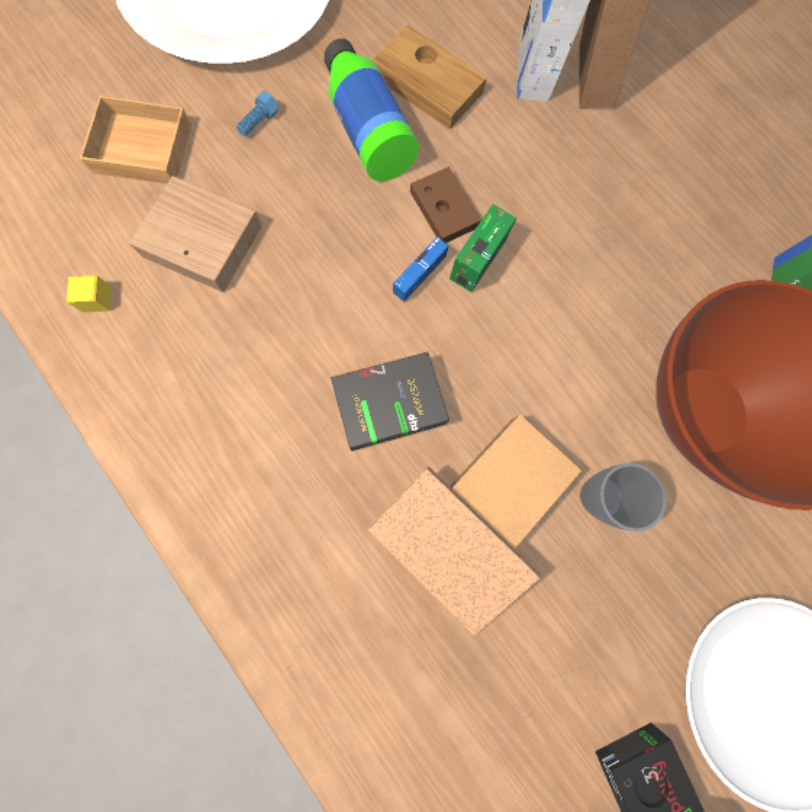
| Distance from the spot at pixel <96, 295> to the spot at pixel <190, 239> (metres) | 0.089 |
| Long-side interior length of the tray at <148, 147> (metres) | 0.074 |
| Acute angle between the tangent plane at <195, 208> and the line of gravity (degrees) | 90 |
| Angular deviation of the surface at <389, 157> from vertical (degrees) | 0 |
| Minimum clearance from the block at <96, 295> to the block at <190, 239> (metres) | 0.037 |
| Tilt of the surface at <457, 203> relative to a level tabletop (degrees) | 1 |
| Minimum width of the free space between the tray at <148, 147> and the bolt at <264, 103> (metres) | 0.047 |
